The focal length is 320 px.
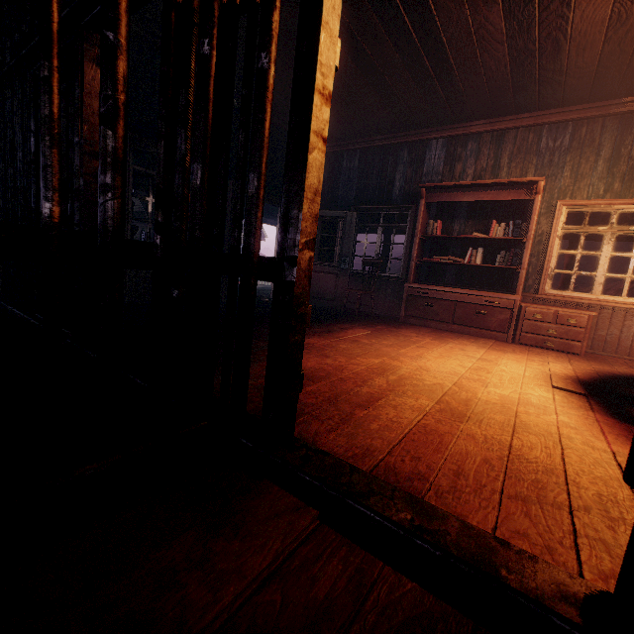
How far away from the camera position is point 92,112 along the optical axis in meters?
2.22

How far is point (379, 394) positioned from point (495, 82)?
17.5ft

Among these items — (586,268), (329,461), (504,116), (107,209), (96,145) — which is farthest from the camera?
(586,268)

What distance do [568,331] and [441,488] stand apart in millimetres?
4970

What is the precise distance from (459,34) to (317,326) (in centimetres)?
418

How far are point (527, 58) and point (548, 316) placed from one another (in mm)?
3655

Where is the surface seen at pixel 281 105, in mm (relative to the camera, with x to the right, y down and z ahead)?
(-692, -4165, 6242)

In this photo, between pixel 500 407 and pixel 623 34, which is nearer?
pixel 500 407

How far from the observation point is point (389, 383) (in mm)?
2564

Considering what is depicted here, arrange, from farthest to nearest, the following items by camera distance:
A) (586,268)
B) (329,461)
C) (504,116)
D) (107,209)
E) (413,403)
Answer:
(586,268), (504,116), (413,403), (329,461), (107,209)

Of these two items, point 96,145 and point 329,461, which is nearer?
point 329,461

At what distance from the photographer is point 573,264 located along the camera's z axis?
822 cm

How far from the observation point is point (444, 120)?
6.10 m

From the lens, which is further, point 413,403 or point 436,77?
point 436,77

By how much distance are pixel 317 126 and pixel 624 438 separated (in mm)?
2610

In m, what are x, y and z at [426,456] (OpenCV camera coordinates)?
(0.54, 0.68, 1.56)

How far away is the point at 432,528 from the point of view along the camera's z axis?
3.23 feet

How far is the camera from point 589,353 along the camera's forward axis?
5.24 metres

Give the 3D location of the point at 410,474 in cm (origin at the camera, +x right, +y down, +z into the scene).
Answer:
(41, 69, 140)

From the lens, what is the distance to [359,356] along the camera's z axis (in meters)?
3.33

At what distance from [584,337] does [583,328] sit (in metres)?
0.14

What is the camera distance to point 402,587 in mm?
876

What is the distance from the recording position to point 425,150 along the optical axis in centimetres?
663
